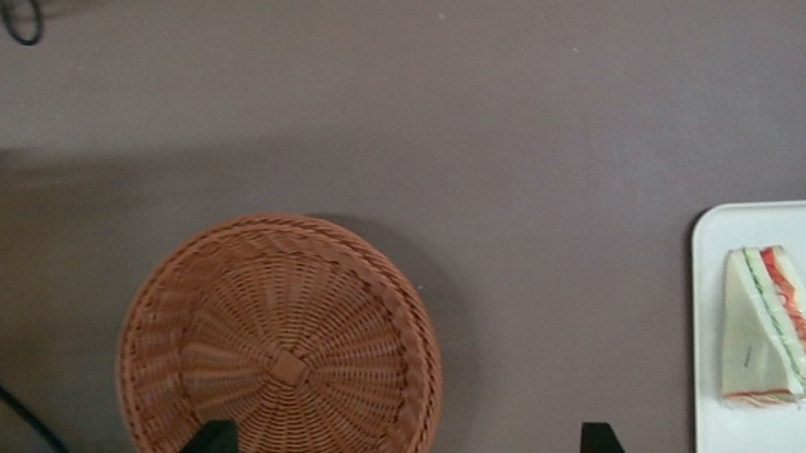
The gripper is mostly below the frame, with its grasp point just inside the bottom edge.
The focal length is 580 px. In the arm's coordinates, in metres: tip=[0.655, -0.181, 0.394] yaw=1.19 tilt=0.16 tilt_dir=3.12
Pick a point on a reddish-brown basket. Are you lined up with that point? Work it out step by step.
Reddish-brown basket: at (275, 326)
Going straight down, the gripper lands at: (465, 291)
Gap right in the image ≈ -0.180 m
Gap up in the image ≈ -0.030 m
Image right, in the arm's axes = (cos(yaw), sin(yaw)) = (cos(1.19), sin(1.19)) = (0.372, 0.928)
Image up, in the arm's axes = (-sin(yaw), cos(yaw)) = (-0.928, 0.372)
Move = gap right × image right + gap up × image up = -0.180 × (0.372, 0.928) + (-0.030) × (-0.928, 0.372) = (-0.039, -0.178) m
Target = tip + move = (0.655, -0.181) + (-0.039, -0.178) = (0.616, -0.359) m
Distance to move = √((-0.039)² + (-0.178)²) = 0.182 m
Lined up (within 0.02 m)? 0.182 ≥ 0.02, so no
